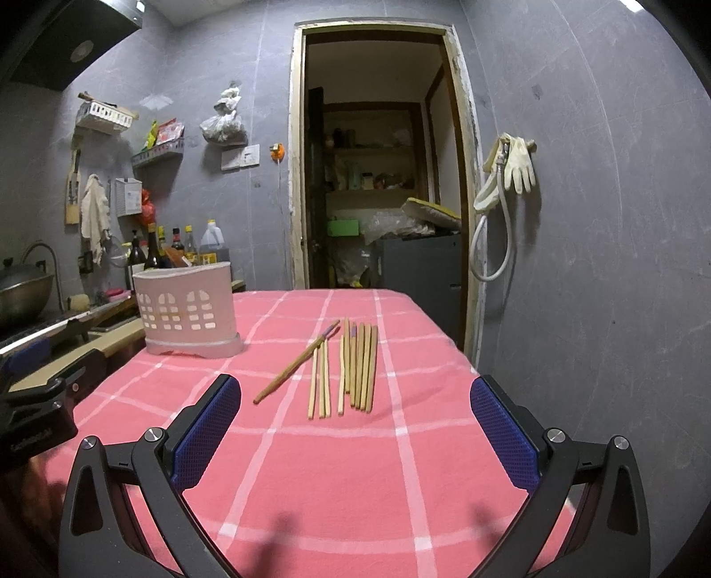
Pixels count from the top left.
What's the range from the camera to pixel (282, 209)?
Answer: 0.999 m.
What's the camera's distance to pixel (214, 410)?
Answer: The depth is 0.083 m.
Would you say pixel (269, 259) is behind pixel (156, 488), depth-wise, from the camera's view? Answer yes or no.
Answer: yes
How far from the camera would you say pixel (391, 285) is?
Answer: About 1.409 m from the camera.
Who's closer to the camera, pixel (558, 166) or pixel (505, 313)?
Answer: pixel (558, 166)
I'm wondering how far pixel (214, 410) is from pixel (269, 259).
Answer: Straight line: 1.014 m.
